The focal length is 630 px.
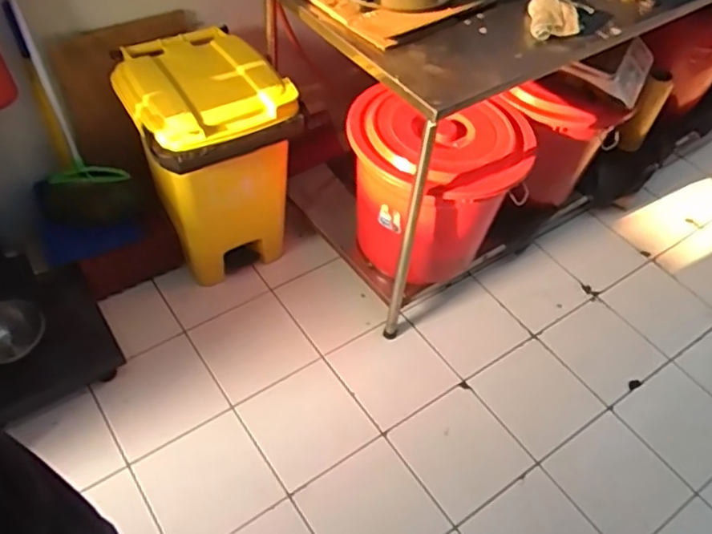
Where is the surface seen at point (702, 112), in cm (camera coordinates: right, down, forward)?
(138.8, -61.8, 251.5)

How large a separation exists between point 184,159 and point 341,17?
0.486 meters

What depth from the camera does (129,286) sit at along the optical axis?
188.4 centimetres

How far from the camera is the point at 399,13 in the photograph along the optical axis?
4.546 feet

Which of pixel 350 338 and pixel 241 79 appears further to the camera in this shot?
pixel 350 338

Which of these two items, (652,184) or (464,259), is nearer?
(464,259)

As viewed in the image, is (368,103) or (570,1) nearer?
(570,1)

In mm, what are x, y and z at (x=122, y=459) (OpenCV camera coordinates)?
(-572, 470, 1538)

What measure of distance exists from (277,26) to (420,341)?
99.2 cm

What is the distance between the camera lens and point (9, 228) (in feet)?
5.593

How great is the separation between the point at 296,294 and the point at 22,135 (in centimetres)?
86.0

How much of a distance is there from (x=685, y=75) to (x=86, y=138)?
202.8cm

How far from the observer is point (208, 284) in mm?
1888

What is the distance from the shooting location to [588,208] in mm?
2209

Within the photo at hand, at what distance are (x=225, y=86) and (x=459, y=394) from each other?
104.4cm

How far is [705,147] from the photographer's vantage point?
8.368ft

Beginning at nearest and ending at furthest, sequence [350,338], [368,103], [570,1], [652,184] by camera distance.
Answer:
[570,1], [368,103], [350,338], [652,184]

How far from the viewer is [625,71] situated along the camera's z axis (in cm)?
181.8

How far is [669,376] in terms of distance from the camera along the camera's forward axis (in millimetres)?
1899

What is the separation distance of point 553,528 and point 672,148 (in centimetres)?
157.7

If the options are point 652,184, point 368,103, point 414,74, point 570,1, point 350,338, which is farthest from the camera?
point 652,184

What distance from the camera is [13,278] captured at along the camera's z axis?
1531 mm

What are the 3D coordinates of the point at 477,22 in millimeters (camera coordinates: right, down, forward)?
(284, -572, 1467)
